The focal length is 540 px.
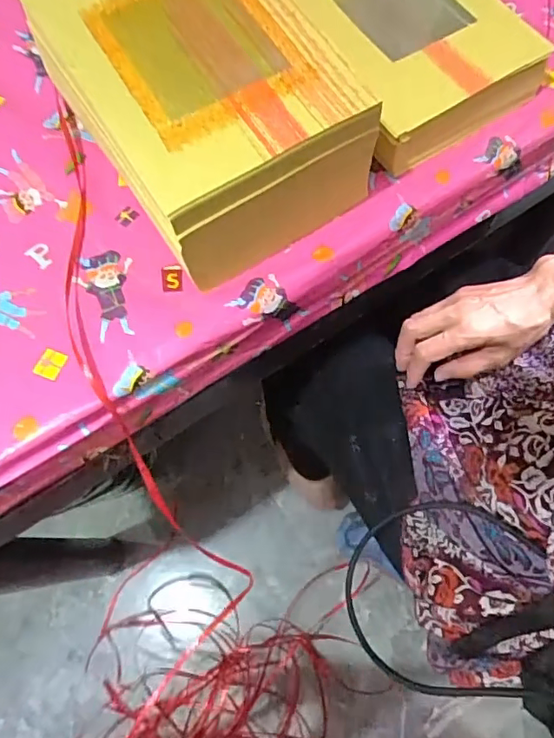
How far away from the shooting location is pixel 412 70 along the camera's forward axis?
43.7cm

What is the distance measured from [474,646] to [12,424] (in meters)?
0.40

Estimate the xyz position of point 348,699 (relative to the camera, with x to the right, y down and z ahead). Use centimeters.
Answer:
(13.0, 59.0, 97.5)

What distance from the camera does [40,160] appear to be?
473 mm

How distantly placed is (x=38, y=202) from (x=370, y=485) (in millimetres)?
393

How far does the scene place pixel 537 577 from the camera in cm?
38.8

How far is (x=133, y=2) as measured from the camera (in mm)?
392

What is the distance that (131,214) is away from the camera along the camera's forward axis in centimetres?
45.3

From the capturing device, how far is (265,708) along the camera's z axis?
97.9 cm

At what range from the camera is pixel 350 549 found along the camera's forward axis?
36.65 inches

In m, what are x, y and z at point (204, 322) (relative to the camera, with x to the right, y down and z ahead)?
(-0.054, -0.036, 0.417)

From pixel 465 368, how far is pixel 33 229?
1.241 feet

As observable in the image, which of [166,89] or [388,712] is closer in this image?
[166,89]

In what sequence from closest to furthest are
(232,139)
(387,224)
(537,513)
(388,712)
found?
(232,139)
(537,513)
(387,224)
(388,712)

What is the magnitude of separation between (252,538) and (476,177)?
83.5cm

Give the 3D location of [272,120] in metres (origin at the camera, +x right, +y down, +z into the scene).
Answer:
(-0.002, -0.162, 0.350)

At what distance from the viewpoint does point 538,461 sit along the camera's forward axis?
1.288ft

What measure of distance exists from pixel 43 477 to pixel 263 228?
25.1 cm

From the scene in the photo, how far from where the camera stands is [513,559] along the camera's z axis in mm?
405

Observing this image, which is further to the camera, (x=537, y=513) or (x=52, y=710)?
(x=52, y=710)

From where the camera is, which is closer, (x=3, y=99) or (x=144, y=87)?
(x=144, y=87)

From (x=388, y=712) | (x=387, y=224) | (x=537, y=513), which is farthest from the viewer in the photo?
(x=388, y=712)

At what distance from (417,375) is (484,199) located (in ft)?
0.57
